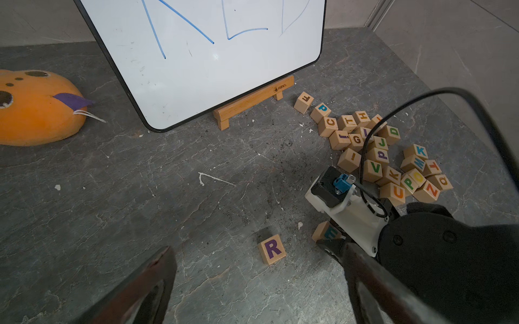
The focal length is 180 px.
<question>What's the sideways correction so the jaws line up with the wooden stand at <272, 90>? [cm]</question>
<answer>right by 2.9</answer>
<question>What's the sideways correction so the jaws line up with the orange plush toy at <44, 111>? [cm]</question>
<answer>left by 28.7</answer>
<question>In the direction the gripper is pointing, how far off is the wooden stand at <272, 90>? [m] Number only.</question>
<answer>0.326</answer>
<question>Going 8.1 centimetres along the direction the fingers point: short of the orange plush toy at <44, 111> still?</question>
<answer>Yep</answer>
